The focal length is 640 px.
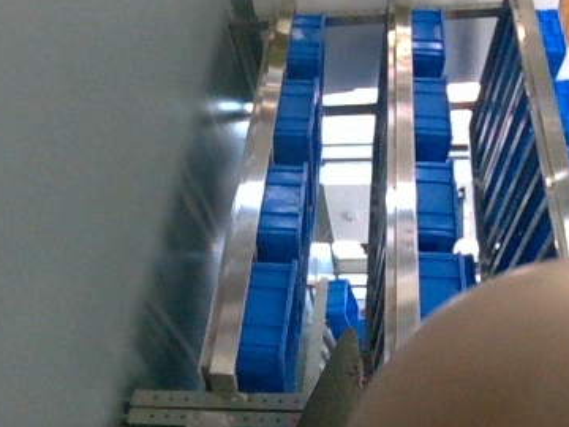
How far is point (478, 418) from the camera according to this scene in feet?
0.24

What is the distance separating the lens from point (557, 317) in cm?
8.0

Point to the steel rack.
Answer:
(241, 266)

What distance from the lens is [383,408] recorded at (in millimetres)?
84

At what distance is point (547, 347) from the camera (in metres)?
0.08

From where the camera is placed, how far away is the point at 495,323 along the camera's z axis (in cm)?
8.3
